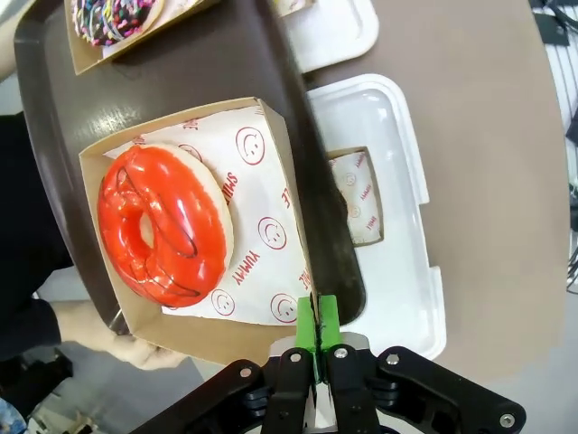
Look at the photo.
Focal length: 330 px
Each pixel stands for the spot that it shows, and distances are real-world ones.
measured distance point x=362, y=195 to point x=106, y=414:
147.6 inches
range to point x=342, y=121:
16.2 inches
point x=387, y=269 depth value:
18.5 inches
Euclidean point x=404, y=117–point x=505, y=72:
6.8 inches
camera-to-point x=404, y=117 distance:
14.8 inches
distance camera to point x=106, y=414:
107.2 inches
